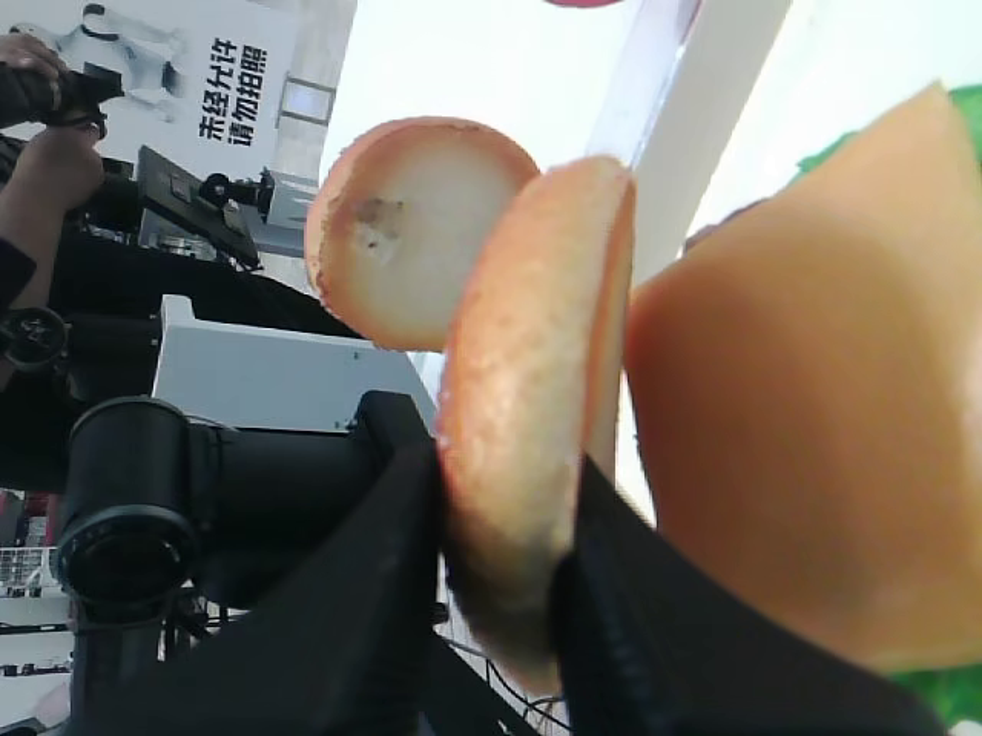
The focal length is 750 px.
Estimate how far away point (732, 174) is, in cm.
23.4
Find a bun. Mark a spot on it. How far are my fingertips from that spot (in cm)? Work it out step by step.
Where the fingertips would meet: pixel (492, 497), depth ~ 12.2 cm
Bun: pixel (410, 200), depth ~ 27.5 cm
Forward = object depth - fingertip depth = 27.5 - 12.2 = 15.3 cm
Right of the fingertips ~ -3.1 cm
Down from the fingertips ~ -7.8 cm
Total distance = sqrt(forward**2 + right**2 + down**2) = sqrt(15.3**2 + (-3.1)**2 + (-7.8)**2) = 17.5 cm
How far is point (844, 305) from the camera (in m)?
0.137
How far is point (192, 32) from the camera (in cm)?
276.4
